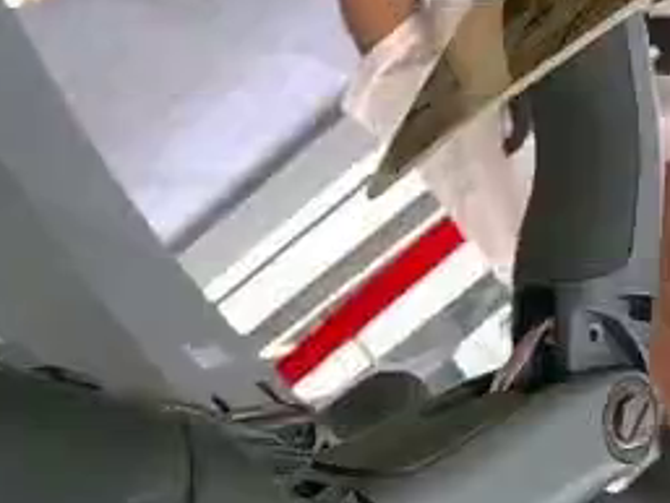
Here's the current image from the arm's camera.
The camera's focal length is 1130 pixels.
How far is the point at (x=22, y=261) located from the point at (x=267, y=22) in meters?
A straight line from the point at (x=22, y=261) to the point at (x=267, y=22) would be 1.65 m long.
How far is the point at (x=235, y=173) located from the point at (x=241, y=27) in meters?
A straight line from the point at (x=235, y=173) to the point at (x=241, y=27) would be 0.96 m long.
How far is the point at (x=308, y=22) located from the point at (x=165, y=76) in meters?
A straight line from the point at (x=308, y=22) to the point at (x=165, y=76) would be 0.42 m long.
